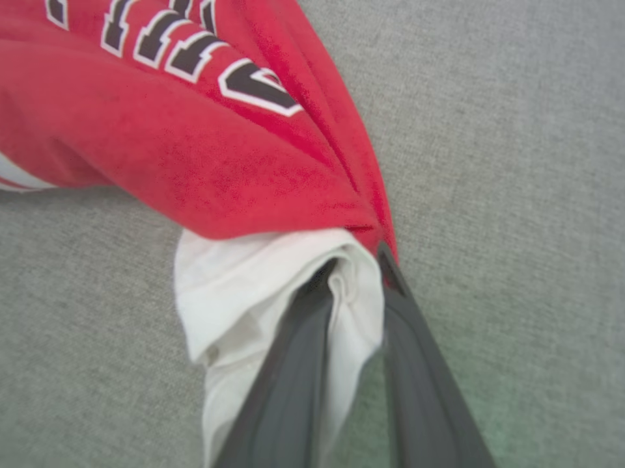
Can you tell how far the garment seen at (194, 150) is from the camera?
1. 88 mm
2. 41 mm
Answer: 1
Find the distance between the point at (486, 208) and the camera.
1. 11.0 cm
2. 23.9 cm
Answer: 1
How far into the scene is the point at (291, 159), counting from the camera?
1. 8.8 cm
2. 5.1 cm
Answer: 1
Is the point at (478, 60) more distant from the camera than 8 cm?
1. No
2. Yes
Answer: 2
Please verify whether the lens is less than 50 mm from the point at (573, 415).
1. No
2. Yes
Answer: 1
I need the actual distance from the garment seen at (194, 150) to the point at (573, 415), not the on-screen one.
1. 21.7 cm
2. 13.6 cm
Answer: 2
